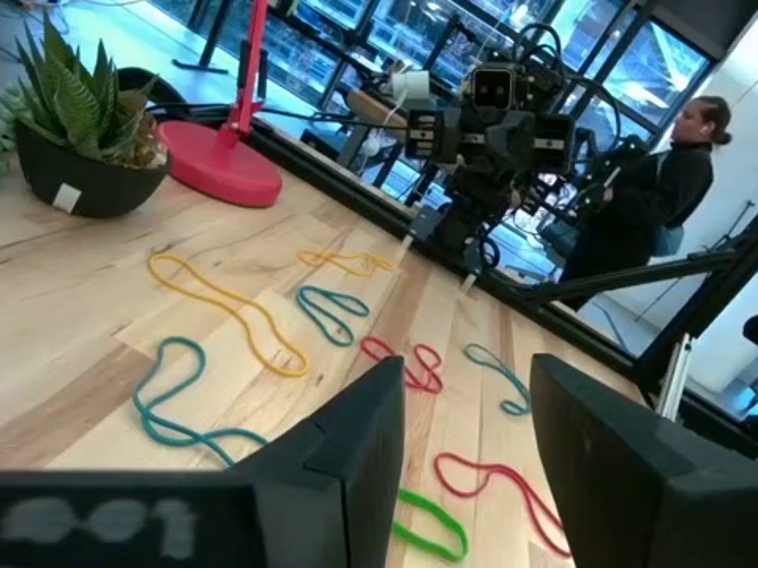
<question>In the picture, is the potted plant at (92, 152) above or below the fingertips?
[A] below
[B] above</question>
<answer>[B]</answer>
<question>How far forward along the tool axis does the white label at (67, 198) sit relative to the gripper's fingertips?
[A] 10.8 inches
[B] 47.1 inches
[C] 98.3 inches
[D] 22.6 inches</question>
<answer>[A]</answer>
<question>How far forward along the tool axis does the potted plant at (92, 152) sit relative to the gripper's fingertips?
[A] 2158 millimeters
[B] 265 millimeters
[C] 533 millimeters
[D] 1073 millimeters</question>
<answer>[B]</answer>
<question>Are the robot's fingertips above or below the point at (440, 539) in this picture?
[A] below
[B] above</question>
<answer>[B]</answer>
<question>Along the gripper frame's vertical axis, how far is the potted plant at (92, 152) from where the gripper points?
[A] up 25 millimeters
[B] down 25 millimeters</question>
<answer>[A]</answer>
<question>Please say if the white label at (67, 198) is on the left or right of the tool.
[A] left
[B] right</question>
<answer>[A]</answer>
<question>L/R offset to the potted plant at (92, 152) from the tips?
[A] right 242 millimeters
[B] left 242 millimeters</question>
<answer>[B]</answer>
